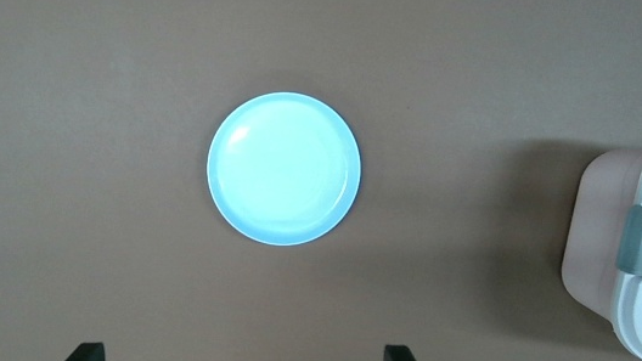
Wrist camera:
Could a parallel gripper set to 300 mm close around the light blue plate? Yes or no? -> yes
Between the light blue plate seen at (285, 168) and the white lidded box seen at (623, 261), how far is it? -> Just about 361 mm.
